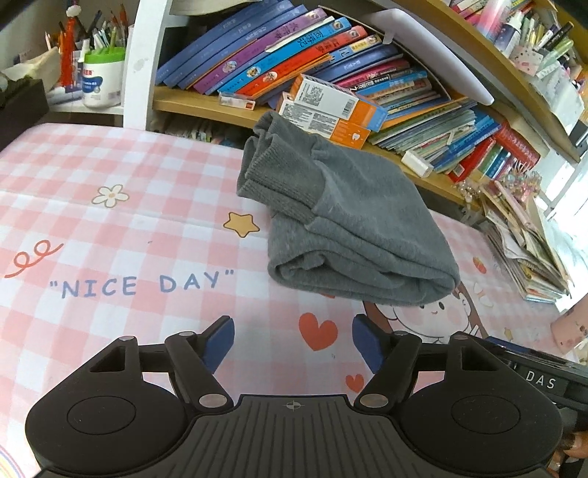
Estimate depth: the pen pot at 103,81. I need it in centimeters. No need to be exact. About 29 cm.
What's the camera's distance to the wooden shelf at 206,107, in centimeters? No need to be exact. About 34 cm from the camera.
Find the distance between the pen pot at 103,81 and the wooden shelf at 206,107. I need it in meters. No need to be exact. Roughly 0.20 m.
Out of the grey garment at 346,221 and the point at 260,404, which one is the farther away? The grey garment at 346,221 is deeper.
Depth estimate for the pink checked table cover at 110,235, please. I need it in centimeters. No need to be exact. Estimated at 20 cm.
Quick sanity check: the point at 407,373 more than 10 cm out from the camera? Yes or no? No.
